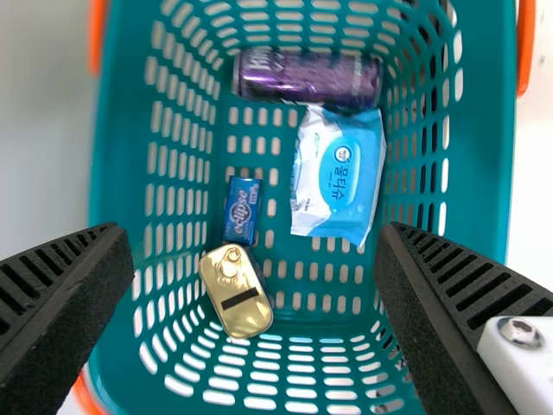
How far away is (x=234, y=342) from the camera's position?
352 millimetres

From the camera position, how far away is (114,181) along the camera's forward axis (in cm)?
22.7

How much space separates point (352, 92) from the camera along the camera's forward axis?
13.99 inches

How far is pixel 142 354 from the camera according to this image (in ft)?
0.88

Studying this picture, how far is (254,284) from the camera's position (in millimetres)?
357

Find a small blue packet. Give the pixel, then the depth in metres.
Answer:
(243,210), 0.385 metres

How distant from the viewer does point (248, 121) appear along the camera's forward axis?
0.41m

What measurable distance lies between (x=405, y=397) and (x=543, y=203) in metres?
0.19

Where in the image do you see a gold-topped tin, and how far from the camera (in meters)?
(236, 290), 0.356 meters

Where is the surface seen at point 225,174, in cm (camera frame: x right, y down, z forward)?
(-6.2, -3.4, 40.8)

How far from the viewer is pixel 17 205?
34.3 cm

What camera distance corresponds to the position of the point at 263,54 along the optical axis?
363 mm

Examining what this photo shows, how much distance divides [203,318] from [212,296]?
27mm

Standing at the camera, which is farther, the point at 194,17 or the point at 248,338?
the point at 248,338

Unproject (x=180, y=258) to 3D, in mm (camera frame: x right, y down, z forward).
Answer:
(-93, 54, 326)

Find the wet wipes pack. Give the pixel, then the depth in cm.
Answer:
(337,178), 36.7 cm

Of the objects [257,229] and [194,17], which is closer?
[194,17]

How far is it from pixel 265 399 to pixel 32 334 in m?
0.25

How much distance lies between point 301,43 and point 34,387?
37.3cm

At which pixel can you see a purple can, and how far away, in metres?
(307,77), 0.356 metres

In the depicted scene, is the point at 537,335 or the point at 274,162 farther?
the point at 274,162
